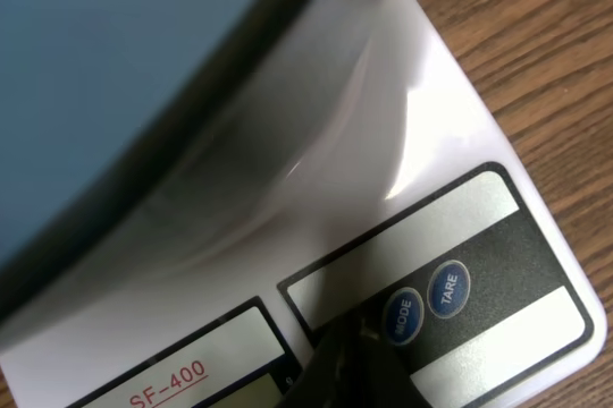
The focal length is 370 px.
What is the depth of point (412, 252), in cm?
9.9
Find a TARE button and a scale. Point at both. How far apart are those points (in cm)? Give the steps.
TARE button: at (447, 292), depth ~ 9.9 cm
Scale: at (416, 243), depth ~ 9.9 cm
Offset across the image ~ 1.6 cm
Depth offset = 9.9 - 9.9 = 0.0 cm
Distance = sqrt(offset across the image**2 + depth offset**2) = sqrt(1.6**2 + 0.0**2) = 1.6 cm
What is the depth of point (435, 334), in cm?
9.9
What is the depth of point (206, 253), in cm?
9.7
